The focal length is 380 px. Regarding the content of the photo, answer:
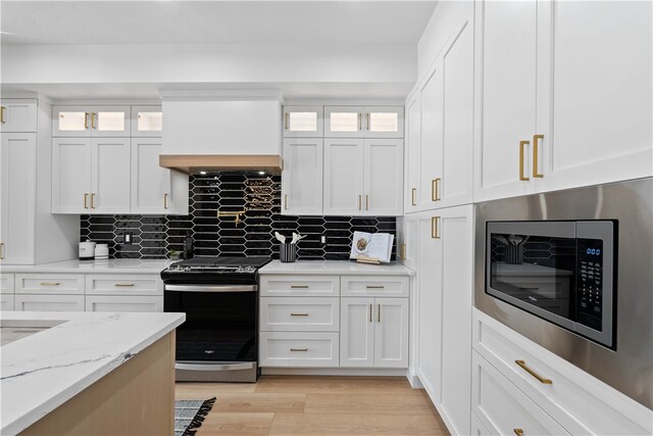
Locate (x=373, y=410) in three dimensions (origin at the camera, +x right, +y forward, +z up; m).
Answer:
(0.31, 2.50, -1.27)

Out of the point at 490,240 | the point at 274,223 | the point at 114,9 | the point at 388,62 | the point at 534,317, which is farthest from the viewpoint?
the point at 274,223

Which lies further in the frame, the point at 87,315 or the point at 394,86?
the point at 394,86

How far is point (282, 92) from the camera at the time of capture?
3160 mm

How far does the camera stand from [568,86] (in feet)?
3.32

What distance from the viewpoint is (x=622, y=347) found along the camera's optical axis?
810mm

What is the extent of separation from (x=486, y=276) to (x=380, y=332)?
157 centimetres

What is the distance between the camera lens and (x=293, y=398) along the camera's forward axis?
266 centimetres

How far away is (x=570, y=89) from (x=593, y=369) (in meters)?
0.71

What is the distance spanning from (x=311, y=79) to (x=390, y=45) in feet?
2.17

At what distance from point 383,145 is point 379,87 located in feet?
1.66

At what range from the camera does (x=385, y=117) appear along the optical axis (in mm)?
3350

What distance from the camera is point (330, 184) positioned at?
332cm

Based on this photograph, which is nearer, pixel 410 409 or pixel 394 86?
pixel 410 409

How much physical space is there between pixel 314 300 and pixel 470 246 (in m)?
1.54

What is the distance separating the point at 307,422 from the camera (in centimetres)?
237

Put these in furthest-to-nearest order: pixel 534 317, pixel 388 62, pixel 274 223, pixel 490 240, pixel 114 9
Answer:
pixel 274 223
pixel 388 62
pixel 114 9
pixel 490 240
pixel 534 317

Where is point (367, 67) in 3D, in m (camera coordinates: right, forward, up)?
(0.32, 2.95, 1.17)

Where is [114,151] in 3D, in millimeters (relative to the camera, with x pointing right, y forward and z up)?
(-1865, 3340, 584)

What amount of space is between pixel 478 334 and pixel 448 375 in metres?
0.54

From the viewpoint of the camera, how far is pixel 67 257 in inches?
139

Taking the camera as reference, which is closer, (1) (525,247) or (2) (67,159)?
(1) (525,247)

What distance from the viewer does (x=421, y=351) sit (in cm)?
268
